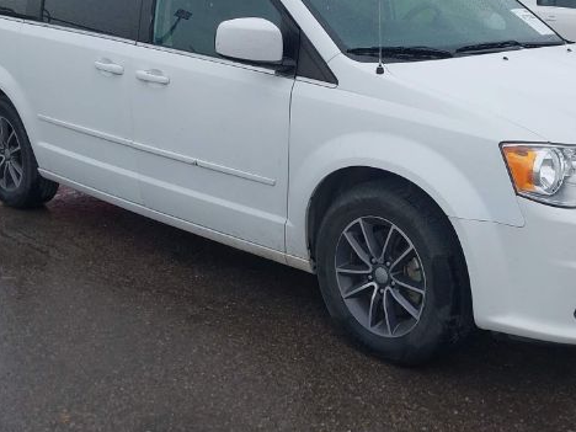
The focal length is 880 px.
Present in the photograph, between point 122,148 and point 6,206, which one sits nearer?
point 122,148

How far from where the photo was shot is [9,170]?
19.3 feet

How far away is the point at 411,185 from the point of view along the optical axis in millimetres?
3496

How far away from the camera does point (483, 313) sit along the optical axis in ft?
10.9

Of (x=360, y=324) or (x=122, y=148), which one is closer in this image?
(x=360, y=324)

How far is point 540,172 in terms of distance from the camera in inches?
123

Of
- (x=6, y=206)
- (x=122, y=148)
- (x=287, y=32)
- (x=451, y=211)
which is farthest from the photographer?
(x=6, y=206)

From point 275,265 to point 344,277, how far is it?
119 cm

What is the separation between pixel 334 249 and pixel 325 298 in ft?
0.87

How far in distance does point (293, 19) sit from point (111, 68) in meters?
1.26

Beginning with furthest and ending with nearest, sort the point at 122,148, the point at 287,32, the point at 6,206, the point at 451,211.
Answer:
the point at 6,206
the point at 122,148
the point at 287,32
the point at 451,211

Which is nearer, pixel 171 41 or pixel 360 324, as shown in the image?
pixel 360 324

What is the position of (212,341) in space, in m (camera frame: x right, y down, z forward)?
(-0.33, 0.55, 4.00)

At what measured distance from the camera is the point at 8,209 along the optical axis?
6.04 metres

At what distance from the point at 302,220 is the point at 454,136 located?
2.98 feet

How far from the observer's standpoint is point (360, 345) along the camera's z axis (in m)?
3.82

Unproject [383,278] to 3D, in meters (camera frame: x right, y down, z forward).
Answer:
(0.40, 0.26, 3.65)

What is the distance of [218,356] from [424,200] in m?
1.14

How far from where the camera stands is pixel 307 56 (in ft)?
12.6

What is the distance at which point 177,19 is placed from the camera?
4470 mm

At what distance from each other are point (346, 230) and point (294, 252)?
40 centimetres

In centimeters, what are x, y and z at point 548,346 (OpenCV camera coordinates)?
(116, 59, 388)

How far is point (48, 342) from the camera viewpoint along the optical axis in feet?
13.3
